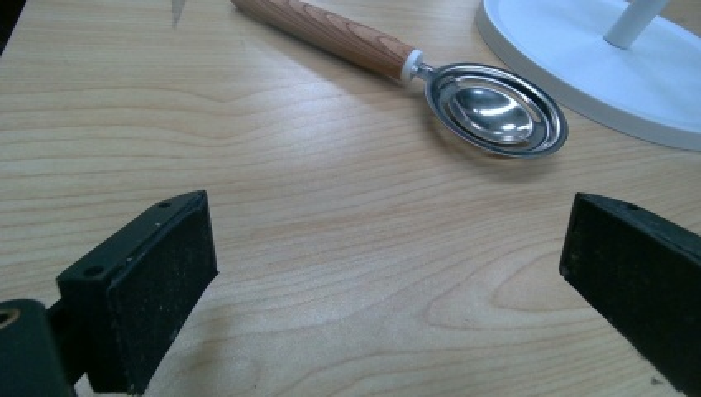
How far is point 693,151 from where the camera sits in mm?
211

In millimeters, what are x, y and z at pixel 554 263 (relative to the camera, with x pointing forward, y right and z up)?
(141, 80, -26)

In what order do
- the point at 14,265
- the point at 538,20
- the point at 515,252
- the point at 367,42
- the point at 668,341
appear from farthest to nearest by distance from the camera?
the point at 538,20 > the point at 367,42 > the point at 515,252 > the point at 14,265 > the point at 668,341

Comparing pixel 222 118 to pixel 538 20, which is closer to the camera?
pixel 222 118

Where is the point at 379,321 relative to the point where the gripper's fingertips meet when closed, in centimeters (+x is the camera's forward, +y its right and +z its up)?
(0.1, 0.0, -3.2)

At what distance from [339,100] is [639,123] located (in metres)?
0.173

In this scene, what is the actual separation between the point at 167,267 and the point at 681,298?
0.093 meters

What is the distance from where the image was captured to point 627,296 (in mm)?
71

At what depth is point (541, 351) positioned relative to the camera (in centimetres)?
11.8

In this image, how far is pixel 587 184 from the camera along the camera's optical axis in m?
0.175

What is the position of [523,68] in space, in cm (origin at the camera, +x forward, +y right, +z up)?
(22.7, 11.0, 8.3)

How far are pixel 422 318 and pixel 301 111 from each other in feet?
0.352

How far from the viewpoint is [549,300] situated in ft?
0.428

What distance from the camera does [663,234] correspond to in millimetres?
65

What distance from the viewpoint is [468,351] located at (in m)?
0.114

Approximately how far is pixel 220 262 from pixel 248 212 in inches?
0.85

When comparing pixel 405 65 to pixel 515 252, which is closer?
pixel 515 252

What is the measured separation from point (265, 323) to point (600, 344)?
11.4 centimetres

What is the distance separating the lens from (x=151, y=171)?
135 millimetres

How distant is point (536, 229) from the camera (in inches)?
5.94

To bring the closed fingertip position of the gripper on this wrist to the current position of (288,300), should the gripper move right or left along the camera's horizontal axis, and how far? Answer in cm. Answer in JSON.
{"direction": "left", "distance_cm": 2.9}

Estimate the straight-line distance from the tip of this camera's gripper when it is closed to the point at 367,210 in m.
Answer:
0.028

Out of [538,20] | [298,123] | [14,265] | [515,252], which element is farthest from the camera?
[538,20]

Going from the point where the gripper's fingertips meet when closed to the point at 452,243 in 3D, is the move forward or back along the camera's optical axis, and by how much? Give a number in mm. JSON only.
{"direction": "forward", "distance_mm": 25}

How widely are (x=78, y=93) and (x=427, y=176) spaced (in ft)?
0.508

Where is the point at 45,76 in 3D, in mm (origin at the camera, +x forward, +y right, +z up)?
(155, -133, 53)

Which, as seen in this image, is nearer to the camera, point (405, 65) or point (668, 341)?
point (668, 341)
